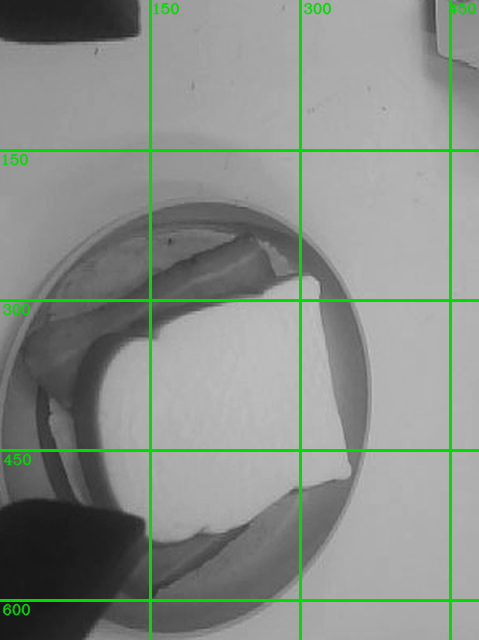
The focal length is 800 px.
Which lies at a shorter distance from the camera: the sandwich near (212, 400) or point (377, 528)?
sandwich near (212, 400)
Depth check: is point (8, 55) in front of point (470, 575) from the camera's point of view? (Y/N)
Y
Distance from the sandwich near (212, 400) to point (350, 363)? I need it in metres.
0.113
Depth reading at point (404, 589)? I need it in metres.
0.520
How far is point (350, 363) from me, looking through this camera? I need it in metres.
0.448
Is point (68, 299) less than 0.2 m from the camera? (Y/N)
N
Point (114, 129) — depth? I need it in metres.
0.390
